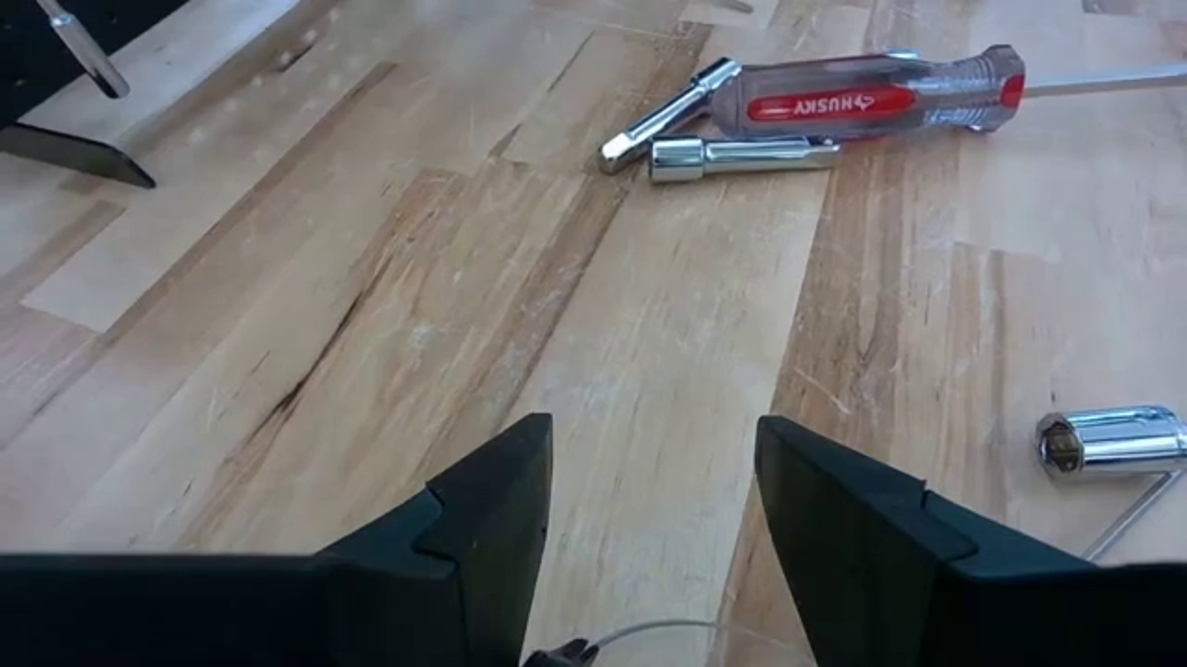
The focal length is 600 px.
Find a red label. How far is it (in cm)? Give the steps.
Pixel: (880, 100)
Edge pixels: (748, 108), (912, 100)
Size in the image = √((912 - 748)² + (108 - 100)²) = 164 px
Actual size ≈ 5.9 cm
Distance = focal length × actual size / size in the image = 600 × 5.9 / 164 = 21.6 cm
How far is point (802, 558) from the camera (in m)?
0.086
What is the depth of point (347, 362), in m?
0.191
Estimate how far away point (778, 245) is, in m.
0.205
